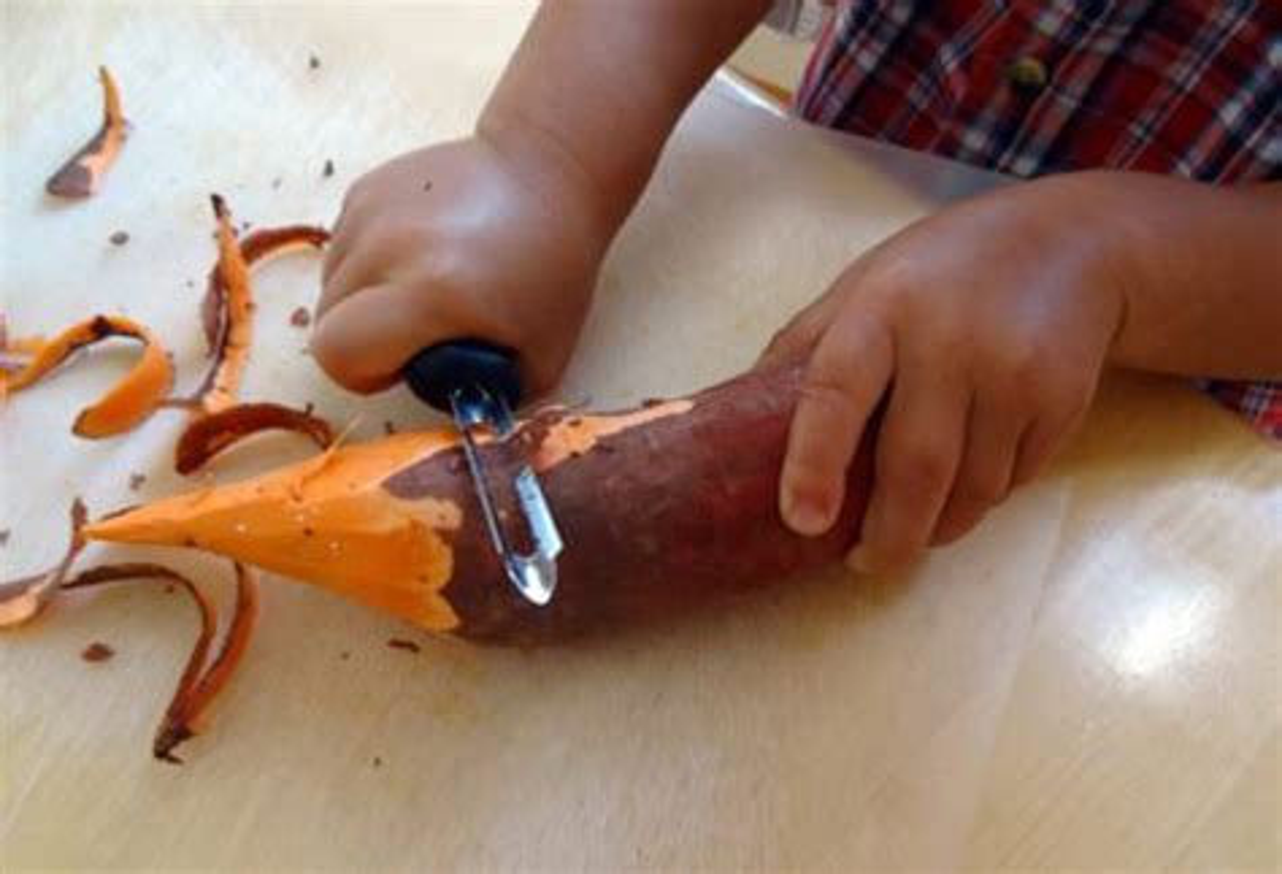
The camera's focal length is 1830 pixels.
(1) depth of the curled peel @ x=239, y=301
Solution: From where the picture was taken, the curled peel @ x=239, y=301 is about 50.2 centimeters away.
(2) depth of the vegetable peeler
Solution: From where the picture was taken, the vegetable peeler is about 44.7 centimeters away.
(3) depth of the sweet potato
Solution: From where the picture was taken, the sweet potato is about 42.7 centimeters away.
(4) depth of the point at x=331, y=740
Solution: From where the picture was taken, the point at x=331, y=740 is about 43.7 centimeters away.
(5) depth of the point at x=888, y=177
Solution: From where the picture was taken, the point at x=888, y=177 is about 54.5 centimeters away.
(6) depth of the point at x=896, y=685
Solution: From where the picture was taken, the point at x=896, y=685 is about 45.4 centimeters away.
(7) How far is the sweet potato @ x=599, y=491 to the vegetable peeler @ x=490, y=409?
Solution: The sweet potato @ x=599, y=491 and the vegetable peeler @ x=490, y=409 are 3.9 centimeters apart.
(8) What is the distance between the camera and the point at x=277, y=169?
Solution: The point at x=277, y=169 sits 54.3 centimeters from the camera.
